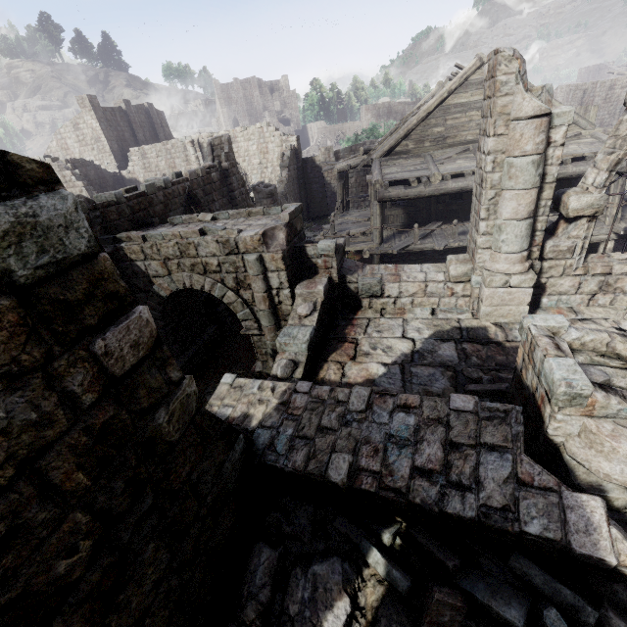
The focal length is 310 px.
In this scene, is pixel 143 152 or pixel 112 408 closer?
pixel 112 408

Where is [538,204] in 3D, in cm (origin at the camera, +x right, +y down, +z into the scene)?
(473, -230, 660)

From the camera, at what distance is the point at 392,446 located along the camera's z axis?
380 centimetres

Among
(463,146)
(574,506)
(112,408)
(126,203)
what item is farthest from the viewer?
(463,146)

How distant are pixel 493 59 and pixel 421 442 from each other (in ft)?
23.5

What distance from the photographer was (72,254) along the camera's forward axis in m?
2.09

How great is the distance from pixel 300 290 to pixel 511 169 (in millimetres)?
5180

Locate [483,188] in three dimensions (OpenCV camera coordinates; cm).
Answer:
(366, -269, 675)

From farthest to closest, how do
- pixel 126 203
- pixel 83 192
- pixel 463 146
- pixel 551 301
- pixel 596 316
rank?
pixel 83 192
pixel 463 146
pixel 126 203
pixel 551 301
pixel 596 316

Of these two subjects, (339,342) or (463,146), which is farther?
(463,146)

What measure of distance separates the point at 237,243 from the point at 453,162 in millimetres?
10109

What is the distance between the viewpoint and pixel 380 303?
8984 mm

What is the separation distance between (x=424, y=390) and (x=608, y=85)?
53.1 m

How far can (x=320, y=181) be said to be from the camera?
1235 inches

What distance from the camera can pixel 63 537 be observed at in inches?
81.0

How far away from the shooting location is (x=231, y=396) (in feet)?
18.1

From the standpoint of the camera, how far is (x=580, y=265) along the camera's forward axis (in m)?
7.27

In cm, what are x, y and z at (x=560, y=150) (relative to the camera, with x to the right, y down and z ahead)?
(478, -315, 605)

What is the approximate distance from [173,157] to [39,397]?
118ft

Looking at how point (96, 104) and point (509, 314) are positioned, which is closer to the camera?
point (509, 314)

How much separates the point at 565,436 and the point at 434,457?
141 cm

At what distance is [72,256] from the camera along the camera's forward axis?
208cm

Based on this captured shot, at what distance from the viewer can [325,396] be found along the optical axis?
471 cm
